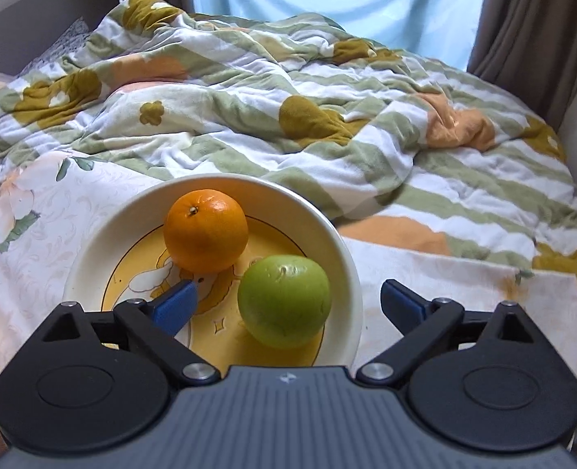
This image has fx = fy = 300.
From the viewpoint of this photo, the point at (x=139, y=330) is 74 mm away.
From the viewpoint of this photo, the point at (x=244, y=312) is 164 mm away.
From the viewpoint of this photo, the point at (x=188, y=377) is 58 mm away.
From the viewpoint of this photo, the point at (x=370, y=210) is 467 mm away.
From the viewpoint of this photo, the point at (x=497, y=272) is 215 mm away.
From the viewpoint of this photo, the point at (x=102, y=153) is 573 mm away.
